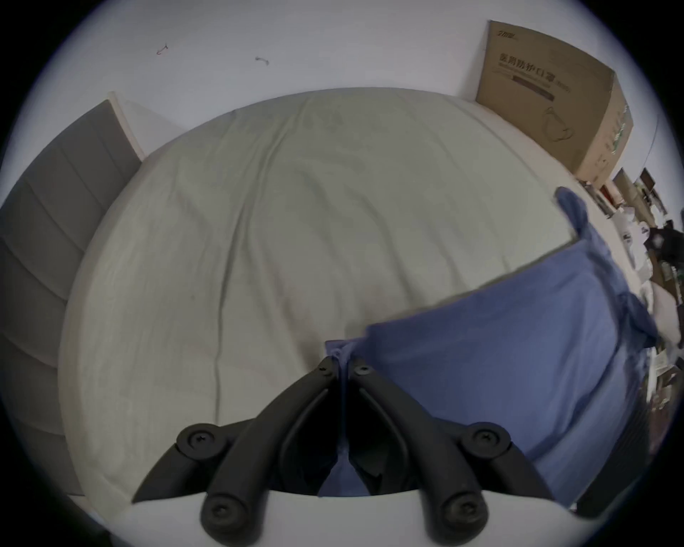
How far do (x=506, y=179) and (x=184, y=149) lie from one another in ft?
2.324

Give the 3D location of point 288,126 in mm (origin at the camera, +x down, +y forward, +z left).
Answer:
(-287, 318, 106)

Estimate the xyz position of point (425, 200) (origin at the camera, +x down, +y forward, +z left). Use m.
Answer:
(-0.078, 0.193, -0.088)

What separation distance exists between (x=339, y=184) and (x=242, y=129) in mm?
357

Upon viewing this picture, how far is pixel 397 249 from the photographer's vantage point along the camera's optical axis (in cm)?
16.4

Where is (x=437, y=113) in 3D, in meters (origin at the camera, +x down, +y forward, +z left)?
(-0.403, 0.365, -0.239)

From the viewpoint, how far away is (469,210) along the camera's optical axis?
0.187 meters

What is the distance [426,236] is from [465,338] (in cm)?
9.3

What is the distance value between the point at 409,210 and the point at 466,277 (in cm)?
8.4

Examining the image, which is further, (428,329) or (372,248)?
(372,248)

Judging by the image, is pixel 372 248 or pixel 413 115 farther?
pixel 413 115

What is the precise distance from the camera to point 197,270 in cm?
16.3

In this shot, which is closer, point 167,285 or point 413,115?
point 167,285

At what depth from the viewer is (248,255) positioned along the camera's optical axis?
0.551 feet

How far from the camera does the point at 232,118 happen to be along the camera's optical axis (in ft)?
1.405

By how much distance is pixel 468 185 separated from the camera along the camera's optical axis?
8.23 inches

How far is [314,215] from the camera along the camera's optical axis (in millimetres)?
186

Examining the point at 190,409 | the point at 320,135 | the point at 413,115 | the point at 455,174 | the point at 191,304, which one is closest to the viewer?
the point at 190,409

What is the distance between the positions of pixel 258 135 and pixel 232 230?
266 mm

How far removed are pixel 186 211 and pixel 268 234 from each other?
0.494ft

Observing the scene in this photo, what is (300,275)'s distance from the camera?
156mm

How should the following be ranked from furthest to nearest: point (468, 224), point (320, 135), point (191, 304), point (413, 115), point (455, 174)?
point (413, 115) > point (320, 135) > point (455, 174) > point (468, 224) > point (191, 304)

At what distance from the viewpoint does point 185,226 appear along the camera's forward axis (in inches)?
7.70
